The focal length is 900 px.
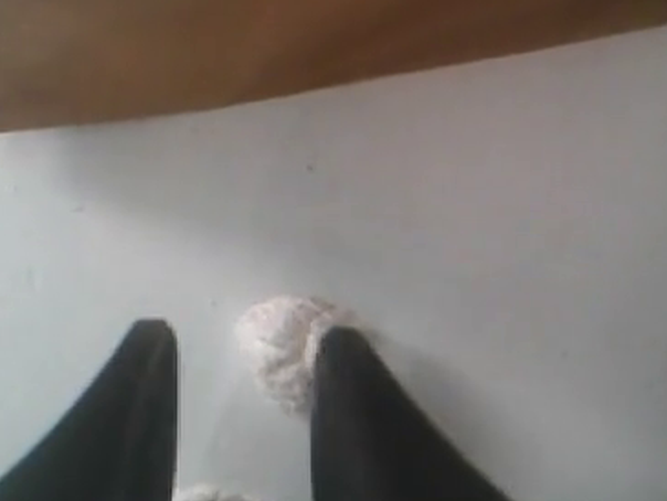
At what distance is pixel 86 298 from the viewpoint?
0.479 ft

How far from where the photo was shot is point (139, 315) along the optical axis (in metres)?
0.146

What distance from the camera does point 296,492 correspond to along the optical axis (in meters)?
0.144

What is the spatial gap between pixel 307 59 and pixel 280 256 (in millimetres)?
33

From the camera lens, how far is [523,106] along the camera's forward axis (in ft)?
0.523

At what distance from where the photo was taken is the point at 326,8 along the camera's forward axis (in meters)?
0.129

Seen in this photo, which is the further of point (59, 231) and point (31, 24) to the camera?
point (59, 231)

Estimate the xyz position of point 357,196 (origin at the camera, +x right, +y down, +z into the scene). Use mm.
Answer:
(4, -9, 154)

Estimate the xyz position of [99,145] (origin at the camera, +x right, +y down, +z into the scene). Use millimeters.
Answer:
(-40, -18, 151)

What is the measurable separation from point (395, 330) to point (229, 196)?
0.035m

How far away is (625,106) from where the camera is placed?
0.528ft

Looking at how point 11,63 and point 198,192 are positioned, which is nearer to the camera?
point 11,63

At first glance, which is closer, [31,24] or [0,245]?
[31,24]

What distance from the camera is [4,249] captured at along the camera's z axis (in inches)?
5.75

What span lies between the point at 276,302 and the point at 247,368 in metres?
0.011

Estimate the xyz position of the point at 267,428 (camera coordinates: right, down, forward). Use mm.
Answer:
(-11, 28, 145)

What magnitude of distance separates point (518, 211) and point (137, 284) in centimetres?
6.5

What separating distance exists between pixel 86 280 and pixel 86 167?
0.064 ft

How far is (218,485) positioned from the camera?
0.469ft

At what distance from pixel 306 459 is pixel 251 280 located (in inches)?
1.15

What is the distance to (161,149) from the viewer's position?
5.98 inches
